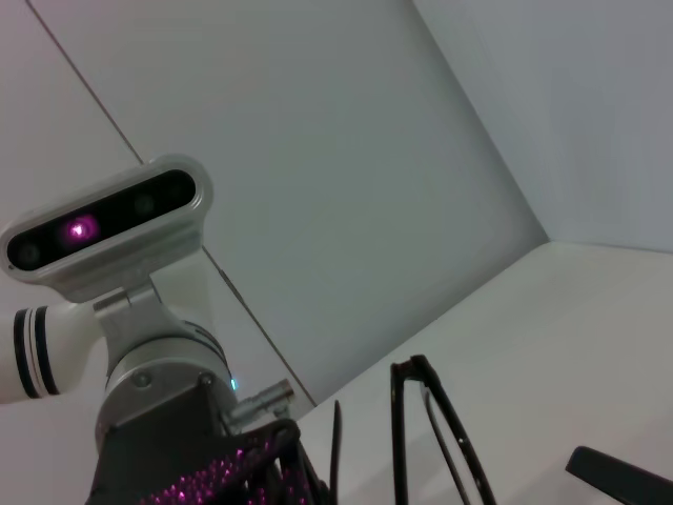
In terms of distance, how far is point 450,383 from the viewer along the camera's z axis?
0.624 metres

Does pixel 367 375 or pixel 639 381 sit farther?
pixel 367 375

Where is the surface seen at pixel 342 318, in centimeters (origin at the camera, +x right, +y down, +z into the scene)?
(-0.2, 7.1, 70.8)

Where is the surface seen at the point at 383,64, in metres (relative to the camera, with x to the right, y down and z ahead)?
(0.042, -0.199, 0.671)

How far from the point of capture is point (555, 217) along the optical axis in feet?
2.329

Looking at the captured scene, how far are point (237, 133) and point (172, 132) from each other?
0.063 metres

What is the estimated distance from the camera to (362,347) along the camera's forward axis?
2.356ft

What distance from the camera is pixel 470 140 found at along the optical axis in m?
0.704

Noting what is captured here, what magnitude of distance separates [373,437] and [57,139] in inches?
16.45

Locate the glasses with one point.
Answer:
[399,443]

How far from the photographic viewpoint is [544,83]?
1.892 ft

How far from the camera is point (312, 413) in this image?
0.720m

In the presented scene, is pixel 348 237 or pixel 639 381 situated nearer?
pixel 639 381

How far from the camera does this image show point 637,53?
0.470 m

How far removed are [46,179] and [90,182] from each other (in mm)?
40

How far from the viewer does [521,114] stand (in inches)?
25.03

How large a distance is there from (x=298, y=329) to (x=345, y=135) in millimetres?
217
